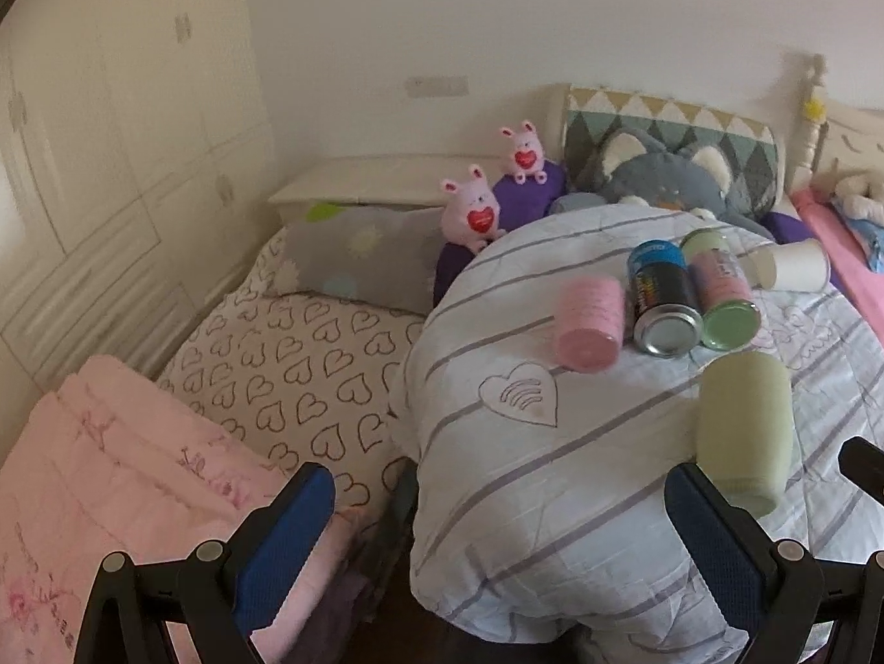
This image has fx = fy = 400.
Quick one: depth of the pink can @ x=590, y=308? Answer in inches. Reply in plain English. The estimated depth of the pink can @ x=590, y=308 from the camera is 12.4 in.
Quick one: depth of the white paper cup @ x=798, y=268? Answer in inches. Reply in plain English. The estimated depth of the white paper cup @ x=798, y=268 from the camera is 14.7 in.
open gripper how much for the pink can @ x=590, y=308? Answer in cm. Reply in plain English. The pink can @ x=590, y=308 measures 5.7 cm across.
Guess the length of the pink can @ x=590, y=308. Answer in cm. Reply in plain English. A ruler laid along the pink can @ x=590, y=308 would read about 8.4 cm.
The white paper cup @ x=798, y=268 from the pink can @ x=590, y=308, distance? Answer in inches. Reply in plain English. The distance separating the white paper cup @ x=798, y=268 and the pink can @ x=590, y=308 is roughly 11.9 in.
